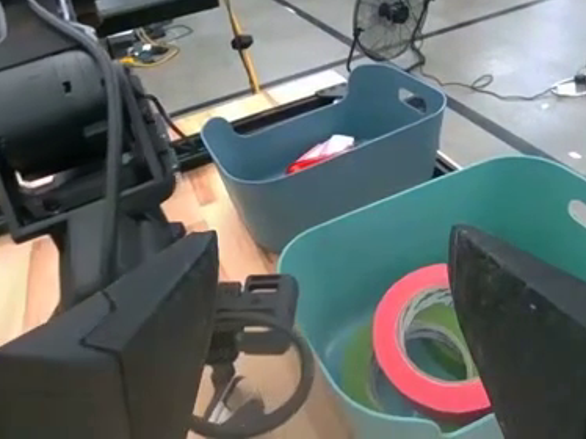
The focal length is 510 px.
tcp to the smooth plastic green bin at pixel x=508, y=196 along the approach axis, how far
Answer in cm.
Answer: 35.1 cm ahead.
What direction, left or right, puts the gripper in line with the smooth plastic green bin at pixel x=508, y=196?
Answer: It's right for the smooth plastic green bin at pixel x=508, y=196.
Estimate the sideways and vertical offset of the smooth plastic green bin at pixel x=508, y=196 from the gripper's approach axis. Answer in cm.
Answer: The in-plane displacement from the gripper axis to the smooth plastic green bin at pixel x=508, y=196 amounts to 20.0 cm right and 15.0 cm down.
